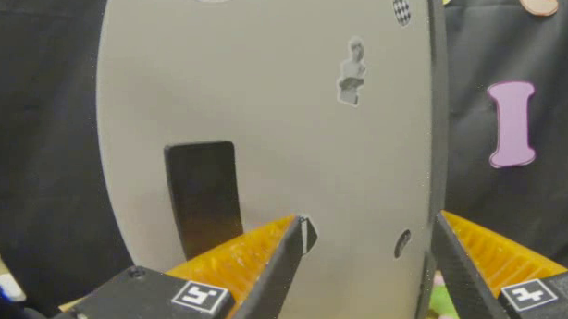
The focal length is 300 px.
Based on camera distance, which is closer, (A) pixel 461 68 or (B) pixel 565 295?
(B) pixel 565 295

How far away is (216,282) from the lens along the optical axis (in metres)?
0.106

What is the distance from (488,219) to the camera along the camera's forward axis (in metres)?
0.827

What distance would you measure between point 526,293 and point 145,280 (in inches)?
4.80

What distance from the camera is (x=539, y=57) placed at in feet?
2.120

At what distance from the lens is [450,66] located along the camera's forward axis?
2.576 ft

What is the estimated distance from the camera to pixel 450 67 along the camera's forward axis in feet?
2.583

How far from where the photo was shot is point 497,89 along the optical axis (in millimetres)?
729

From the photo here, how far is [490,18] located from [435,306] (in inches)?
38.47

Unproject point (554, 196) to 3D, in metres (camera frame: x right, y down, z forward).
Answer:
(0.871, 0.196, 0.712)

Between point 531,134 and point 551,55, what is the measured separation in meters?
0.318

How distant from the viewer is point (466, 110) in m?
0.790

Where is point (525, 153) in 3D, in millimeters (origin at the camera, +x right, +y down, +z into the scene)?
(738, 9, 726)

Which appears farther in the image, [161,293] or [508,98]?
[508,98]

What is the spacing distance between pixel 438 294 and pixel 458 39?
84.9 centimetres

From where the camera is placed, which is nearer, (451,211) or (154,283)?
(154,283)

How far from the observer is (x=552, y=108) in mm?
663
